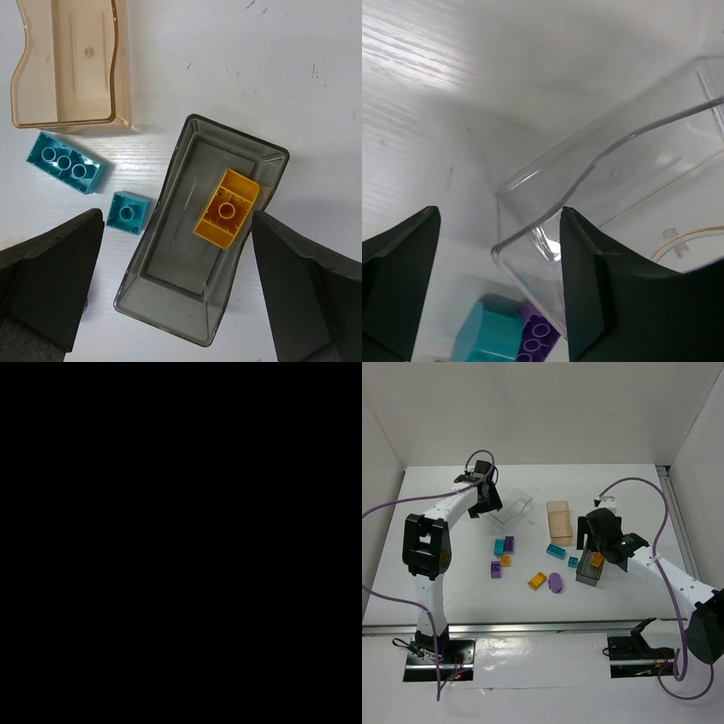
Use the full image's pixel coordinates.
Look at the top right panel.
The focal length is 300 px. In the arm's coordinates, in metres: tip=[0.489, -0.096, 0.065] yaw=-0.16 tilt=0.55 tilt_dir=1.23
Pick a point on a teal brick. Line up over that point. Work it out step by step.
Teal brick: pixel (489, 331)
Going straight down, the gripper lands at: (487, 181)
Offset right in the image ~ -0.001 m
Offset up in the image ~ -0.098 m
Image right, in the arm's axes = (cos(yaw), sin(yaw)) = (cos(-0.16), sin(-0.16)) = (0.987, -0.159)
Image up, in the arm's axes = (-sin(yaw), cos(yaw)) = (0.159, 0.987)
Move = offset right * image right + offset up * image up = -0.001 * (0.987, -0.159) + (-0.098) * (0.159, 0.987) = (-0.017, -0.097) m
Goal = tip + move = (0.489, -0.096) + (-0.017, -0.097) = (0.472, -0.193) m
Length of the move = sqrt((-0.017)**2 + (-0.097)**2) = 0.098 m
Lined up to begin with (within 0.02 m)? 0.098 >= 0.02, so no
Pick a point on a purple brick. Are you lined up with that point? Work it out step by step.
Purple brick: pixel (536, 339)
Going straight down, the gripper lands at: (487, 181)
Offset right in the image ~ 0.034 m
Offset up in the image ~ -0.119 m
Image right, in the arm's axes = (cos(yaw), sin(yaw)) = (cos(-0.16), sin(-0.16)) = (0.987, -0.159)
Image up, in the arm's axes = (-sin(yaw), cos(yaw)) = (0.159, 0.987)
Move = offset right * image right + offset up * image up = 0.034 * (0.987, -0.159) + (-0.119) * (0.159, 0.987) = (0.015, -0.123) m
Goal = tip + move = (0.489, -0.096) + (0.015, -0.123) = (0.504, -0.219) m
Length of the move = sqrt(0.015**2 + (-0.123)**2) = 0.124 m
Lined up (within 0.02 m)? 0.124 >= 0.02, so no
